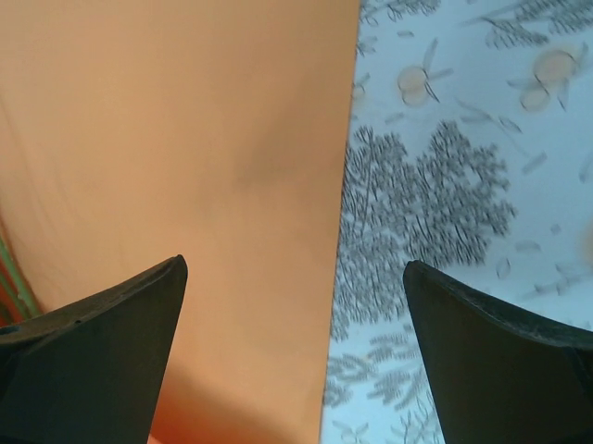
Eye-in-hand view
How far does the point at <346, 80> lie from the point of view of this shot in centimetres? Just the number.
15.3

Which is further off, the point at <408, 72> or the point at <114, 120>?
point at <114, 120>

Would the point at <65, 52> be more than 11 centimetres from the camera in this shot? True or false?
True

